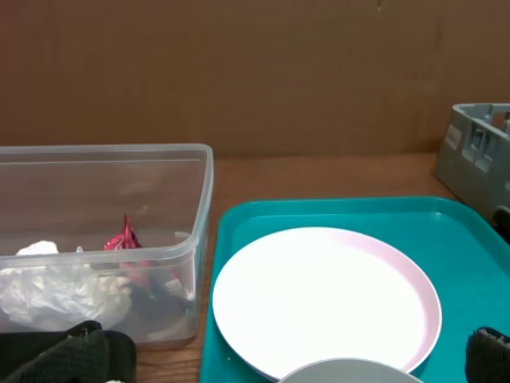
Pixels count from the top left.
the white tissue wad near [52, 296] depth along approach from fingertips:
123 millimeters
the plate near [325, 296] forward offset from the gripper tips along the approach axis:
193 millimeters
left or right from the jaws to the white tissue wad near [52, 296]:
left
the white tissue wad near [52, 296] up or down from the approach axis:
down
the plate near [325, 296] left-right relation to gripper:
right
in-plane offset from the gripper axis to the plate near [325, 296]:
right by 33 millimeters / down by 142 millimeters
